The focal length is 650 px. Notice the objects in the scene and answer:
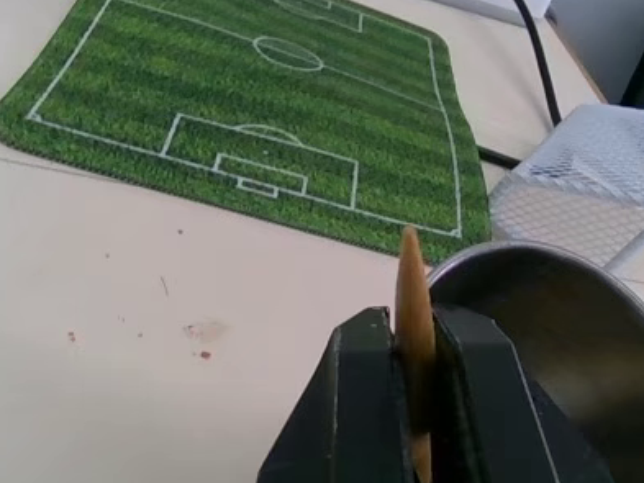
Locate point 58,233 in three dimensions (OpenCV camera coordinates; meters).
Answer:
(-0.087, -0.002, 0.219)

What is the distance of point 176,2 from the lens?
0.349 metres

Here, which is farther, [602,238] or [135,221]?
[602,238]

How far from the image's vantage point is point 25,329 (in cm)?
18.8

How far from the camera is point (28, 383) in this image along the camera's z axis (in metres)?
0.176

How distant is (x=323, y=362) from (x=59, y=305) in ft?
0.473

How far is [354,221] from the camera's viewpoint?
27.2 centimetres

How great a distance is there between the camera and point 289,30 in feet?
1.240

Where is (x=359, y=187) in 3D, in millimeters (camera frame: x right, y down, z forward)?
(17, -24, 287)

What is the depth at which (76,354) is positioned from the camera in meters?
0.187

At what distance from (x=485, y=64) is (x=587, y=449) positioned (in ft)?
1.429

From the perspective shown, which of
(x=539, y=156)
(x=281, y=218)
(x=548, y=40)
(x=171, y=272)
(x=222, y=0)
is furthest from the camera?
(x=548, y=40)

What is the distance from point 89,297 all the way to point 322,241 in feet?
0.308

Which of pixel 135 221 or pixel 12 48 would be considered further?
pixel 12 48

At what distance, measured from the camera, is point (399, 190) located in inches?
11.64

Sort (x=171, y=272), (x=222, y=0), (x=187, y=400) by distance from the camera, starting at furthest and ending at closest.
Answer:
(x=222, y=0)
(x=171, y=272)
(x=187, y=400)

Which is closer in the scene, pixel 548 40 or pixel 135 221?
pixel 135 221

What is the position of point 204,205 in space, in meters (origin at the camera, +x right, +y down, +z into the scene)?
(-0.045, -0.014, 0.253)

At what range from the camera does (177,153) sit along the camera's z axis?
264 mm

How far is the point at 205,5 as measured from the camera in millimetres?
360

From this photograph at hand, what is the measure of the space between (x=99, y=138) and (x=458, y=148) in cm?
17.5

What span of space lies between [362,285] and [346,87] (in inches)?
5.29
